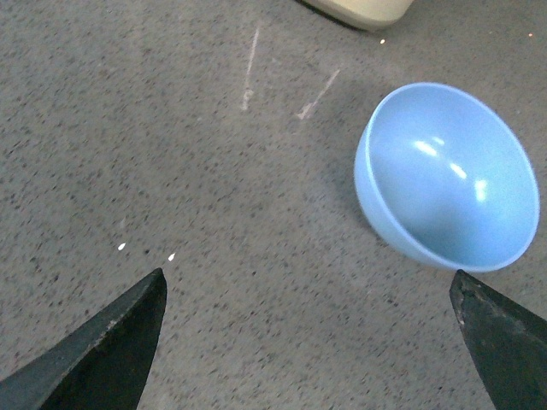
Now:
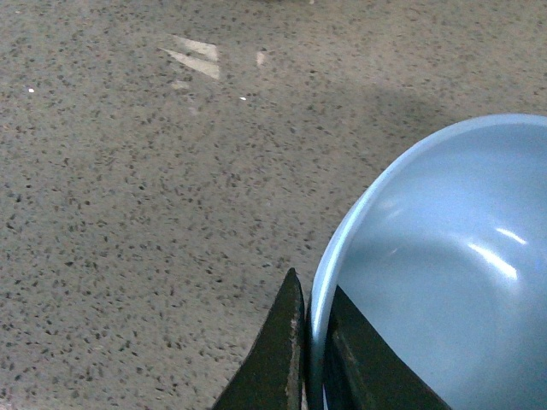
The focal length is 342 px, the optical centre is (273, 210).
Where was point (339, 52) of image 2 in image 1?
[397, 70]
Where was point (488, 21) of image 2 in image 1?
[470, 75]
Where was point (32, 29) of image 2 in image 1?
[226, 12]
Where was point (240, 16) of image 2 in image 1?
[345, 37]
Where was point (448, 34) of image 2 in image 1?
[451, 76]
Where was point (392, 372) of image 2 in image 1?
on the gripper
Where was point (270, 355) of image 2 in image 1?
on the gripper
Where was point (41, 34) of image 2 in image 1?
[232, 16]
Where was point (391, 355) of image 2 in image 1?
on the gripper
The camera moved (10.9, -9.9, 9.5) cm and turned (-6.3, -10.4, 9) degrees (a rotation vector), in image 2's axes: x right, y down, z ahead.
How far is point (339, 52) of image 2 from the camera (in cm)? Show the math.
Match in image 1: (397, 70)
Lens distortion: small
Corrected for the turn = (397, 70) rotated by (6.3, 10.4, -9) degrees = (452, -17)
Disparity in x = 452 - 339 = 113 px
Pixels from centre = 452 - 273 = 179 px
Depth = (focal length × move right - pixels from centre × move ahead) / disparity = (342 × 10.9 - 179 × 9.5) / 113 = (3727.8 - 1700.5) / 113 = 2027.3 / 113 = 17.9 cm
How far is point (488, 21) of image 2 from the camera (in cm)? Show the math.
Match in image 1: (470, 75)
Lens distortion: small
Corrected for the turn = (470, 75) rotated by (6.3, 10.4, -9) degrees = (546, -34)
Disparity in x = 546 - 488 = 58 px
Pixels from centre = 546 - 273 = 273 px
Depth = (focal length × move right - pixels from centre × move ahead) / disparity = (342 × 10.9 - 273 × 9.5) / 58 = (3727.8 - 2593.5) / 58 = 1134.3 / 58 = 19.6 cm
